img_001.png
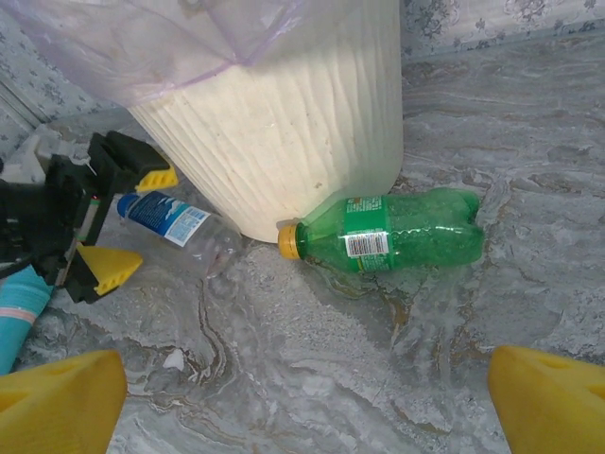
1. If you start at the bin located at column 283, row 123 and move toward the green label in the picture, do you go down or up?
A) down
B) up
A)
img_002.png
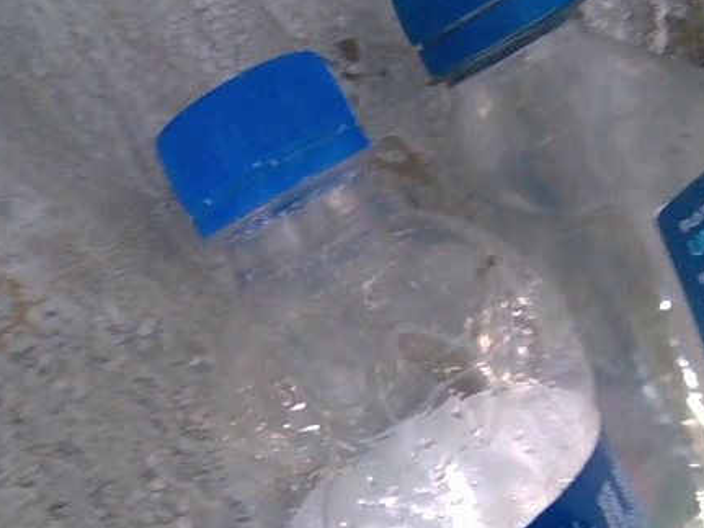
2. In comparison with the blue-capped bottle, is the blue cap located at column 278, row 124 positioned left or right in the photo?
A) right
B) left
B)
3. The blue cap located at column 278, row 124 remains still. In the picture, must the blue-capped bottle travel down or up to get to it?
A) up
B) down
A)
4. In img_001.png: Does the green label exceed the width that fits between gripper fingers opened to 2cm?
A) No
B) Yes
B)
